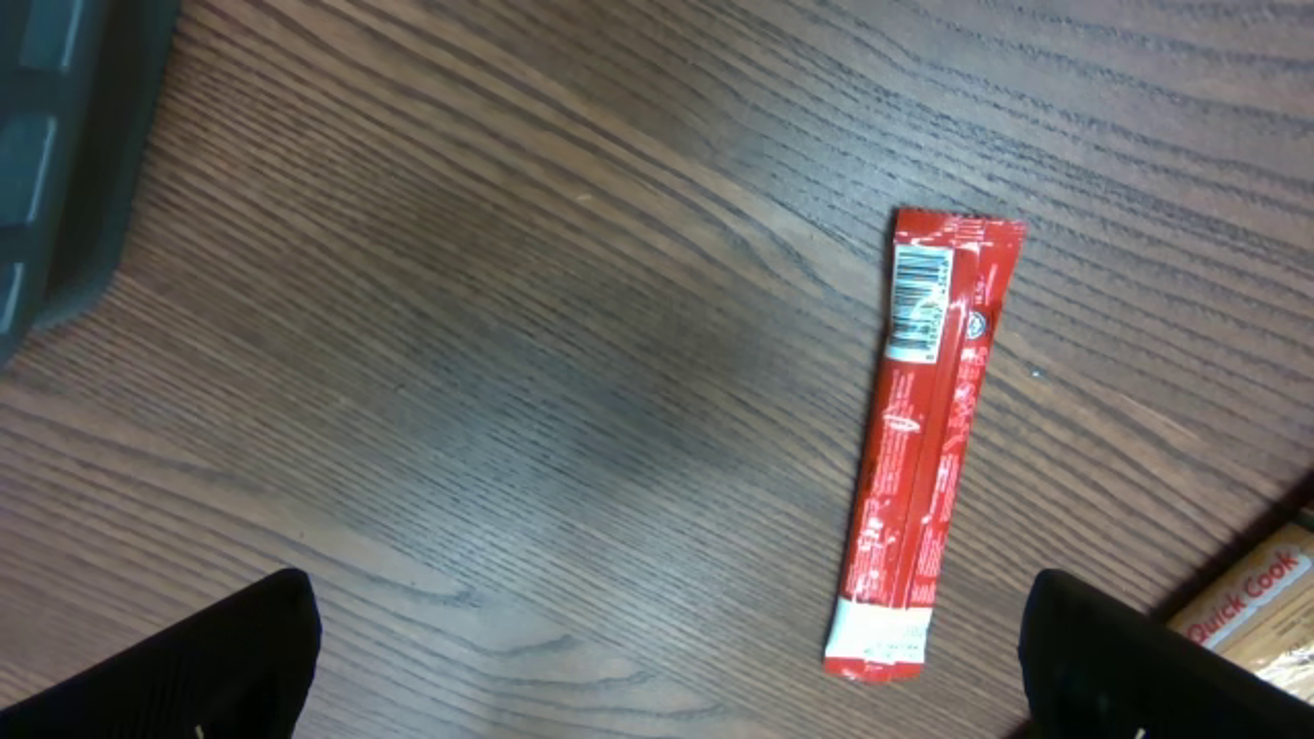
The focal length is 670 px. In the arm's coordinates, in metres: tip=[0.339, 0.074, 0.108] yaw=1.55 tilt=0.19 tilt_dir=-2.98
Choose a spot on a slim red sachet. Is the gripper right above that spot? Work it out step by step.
Slim red sachet: pixel (955, 249)
Spot straight below the gripper: (671, 378)
Error right in the picture: about 0.079 m
Error up in the picture: about 0.042 m
Picture right, in the arm's axes = (cos(yaw), sin(yaw)) = (cos(1.55), sin(1.55)) = (0.021, 1.000)
Picture up, in the arm's axes = (-sin(yaw), cos(yaw)) = (-1.000, 0.021)
Move = error right * picture right + error up * picture up = 0.079 * (0.021, 1.000) + 0.042 * (-1.000, 0.021) = (-0.040, 0.080) m
New position = tip + move = (0.339, 0.074) + (-0.040, 0.080) = (0.299, 0.154) m
Length of the move = sqrt((-0.040)^2 + 0.080^2) = 0.089 m
Lined up (within 0.02 m)? 0.089 >= 0.02, so no
